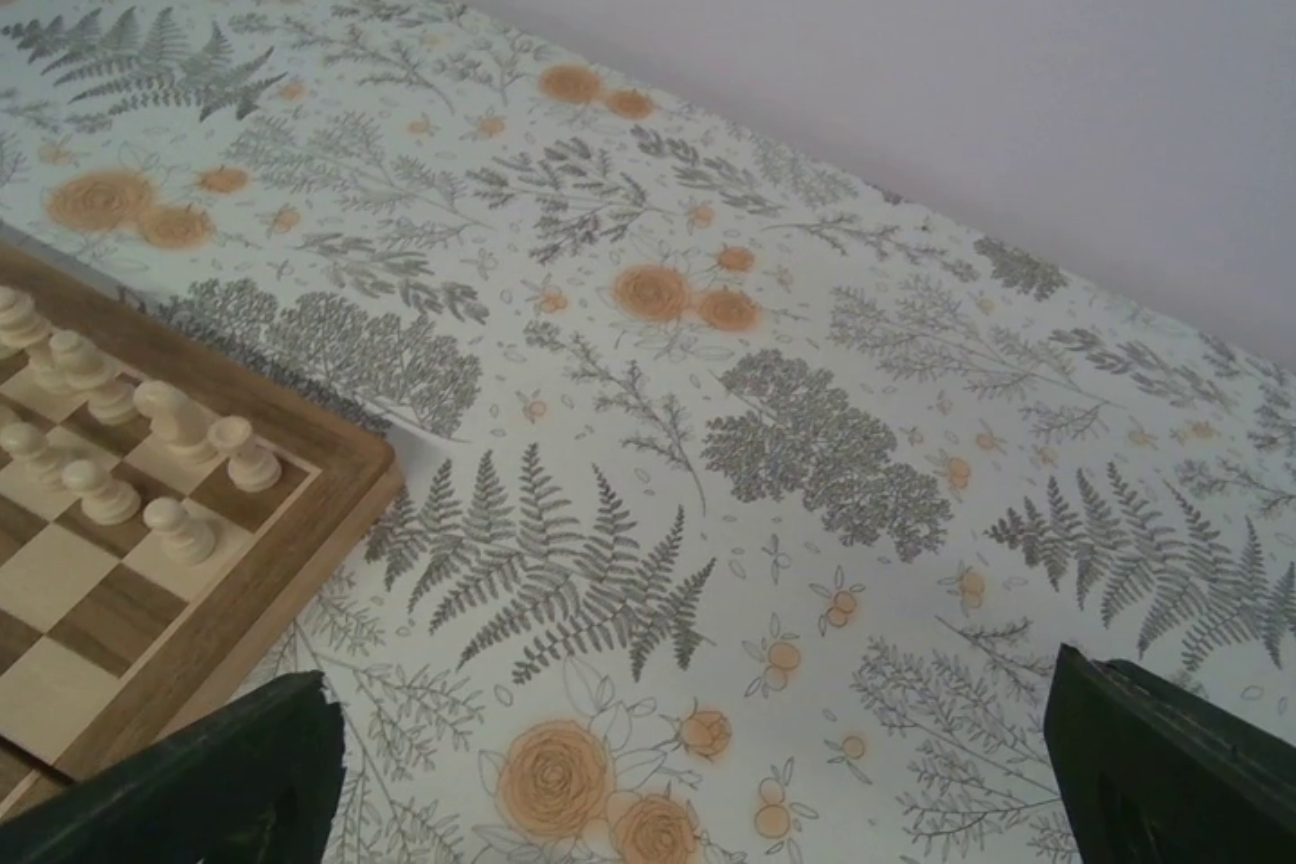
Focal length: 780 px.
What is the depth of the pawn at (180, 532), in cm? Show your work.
Real span ≈ 2.7 cm
Endpoints: (150, 503), (205, 557)
Span in the image = √((205 - 150)² + (557 - 503)²) = 77 px
Distance = focal length × real span / span in the image = 780 × 2.7 / 77 = 27.4 cm
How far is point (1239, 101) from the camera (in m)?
0.365
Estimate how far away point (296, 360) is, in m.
0.350
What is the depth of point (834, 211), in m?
0.460
